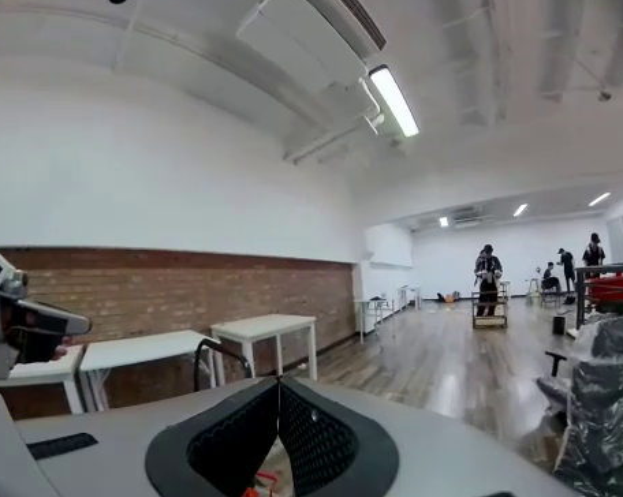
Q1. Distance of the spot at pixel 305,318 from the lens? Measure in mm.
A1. 1885 mm

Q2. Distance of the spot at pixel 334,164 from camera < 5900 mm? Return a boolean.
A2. true

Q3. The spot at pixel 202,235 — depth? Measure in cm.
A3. 159.5 cm

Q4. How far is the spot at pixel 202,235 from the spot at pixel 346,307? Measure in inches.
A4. 107.9 in

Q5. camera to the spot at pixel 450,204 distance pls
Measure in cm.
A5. 301.9 cm

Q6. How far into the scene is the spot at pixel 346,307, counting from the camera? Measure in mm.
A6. 3545 mm

